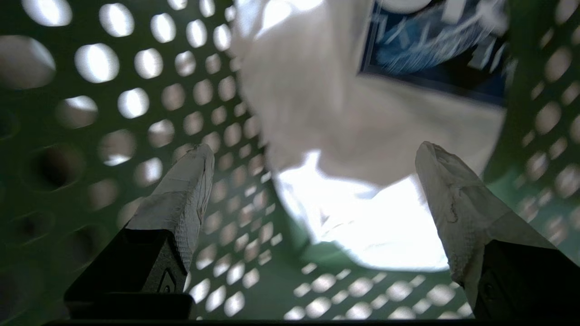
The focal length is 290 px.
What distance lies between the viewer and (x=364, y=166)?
26.4 cm

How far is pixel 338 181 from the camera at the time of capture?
274 mm

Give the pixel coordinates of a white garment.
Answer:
[326, 113]

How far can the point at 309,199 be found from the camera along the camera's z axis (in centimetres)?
28.9
